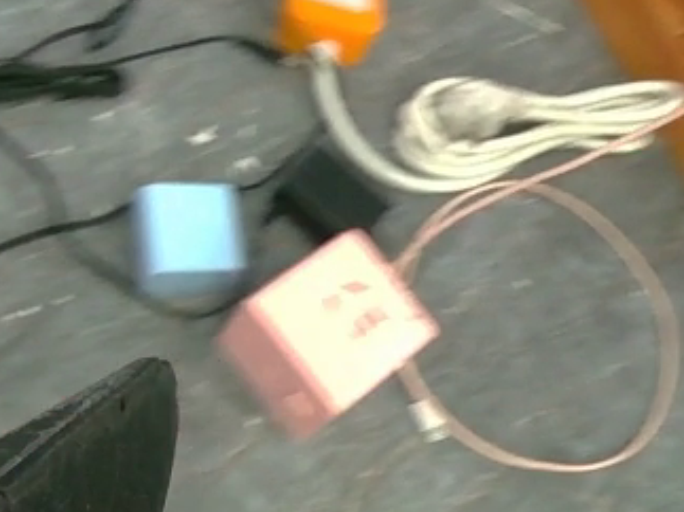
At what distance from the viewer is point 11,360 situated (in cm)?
38.6

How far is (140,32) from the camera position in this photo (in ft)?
1.532

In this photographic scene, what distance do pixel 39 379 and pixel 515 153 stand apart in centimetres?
27.0

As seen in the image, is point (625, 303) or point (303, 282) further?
point (625, 303)

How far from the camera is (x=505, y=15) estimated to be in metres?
0.566

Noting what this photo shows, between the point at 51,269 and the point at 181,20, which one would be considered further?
the point at 181,20

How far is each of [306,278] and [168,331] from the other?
0.074 metres

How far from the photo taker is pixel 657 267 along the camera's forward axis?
0.533 m

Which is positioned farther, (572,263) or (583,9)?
(583,9)

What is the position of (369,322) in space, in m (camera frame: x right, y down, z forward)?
(0.012, 0.028, 0.382)

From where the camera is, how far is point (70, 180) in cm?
42.5

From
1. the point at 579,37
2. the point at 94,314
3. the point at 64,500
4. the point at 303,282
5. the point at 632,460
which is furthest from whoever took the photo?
the point at 579,37

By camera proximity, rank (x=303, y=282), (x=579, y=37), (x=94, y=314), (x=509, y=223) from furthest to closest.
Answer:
(x=579, y=37), (x=509, y=223), (x=94, y=314), (x=303, y=282)

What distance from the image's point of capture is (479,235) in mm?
495

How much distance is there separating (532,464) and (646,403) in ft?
0.288

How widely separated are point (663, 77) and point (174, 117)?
304 millimetres

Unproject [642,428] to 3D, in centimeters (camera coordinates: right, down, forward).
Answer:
(16.4, 9.4, 48.3)

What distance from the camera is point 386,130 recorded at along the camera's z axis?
499 millimetres

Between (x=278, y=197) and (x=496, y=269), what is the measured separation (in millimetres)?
128

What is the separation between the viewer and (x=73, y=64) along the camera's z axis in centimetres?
44.6

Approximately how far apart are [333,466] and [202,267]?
0.107 metres

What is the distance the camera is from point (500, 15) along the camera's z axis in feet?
1.855

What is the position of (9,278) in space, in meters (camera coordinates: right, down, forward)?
(-0.137, 0.009, 0.399)
